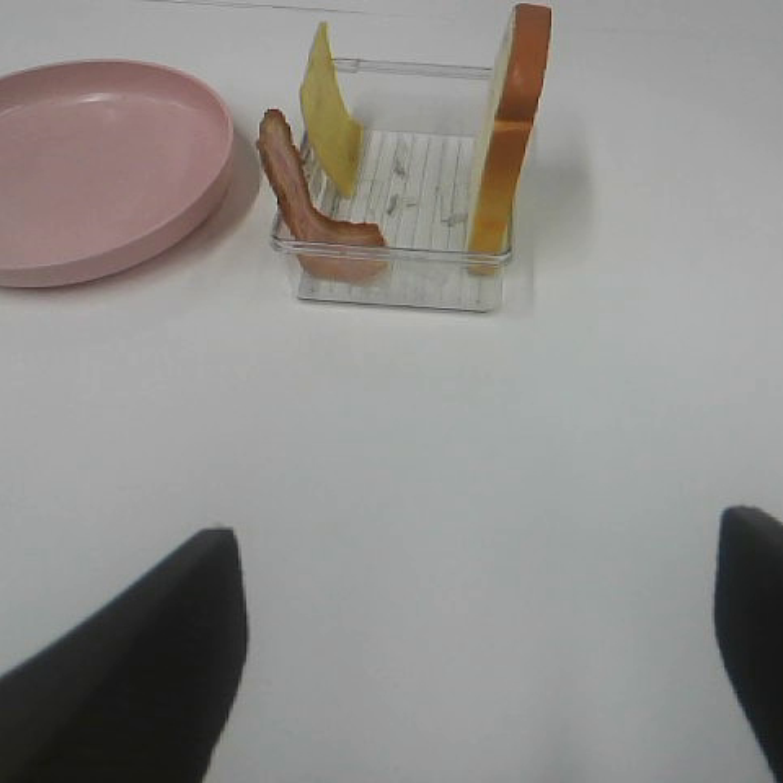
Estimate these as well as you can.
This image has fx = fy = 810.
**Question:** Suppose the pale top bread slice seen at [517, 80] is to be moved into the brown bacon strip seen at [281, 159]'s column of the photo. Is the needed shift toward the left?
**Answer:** Yes.

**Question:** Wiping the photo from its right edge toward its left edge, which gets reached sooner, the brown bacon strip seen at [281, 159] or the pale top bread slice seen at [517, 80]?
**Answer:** The pale top bread slice.

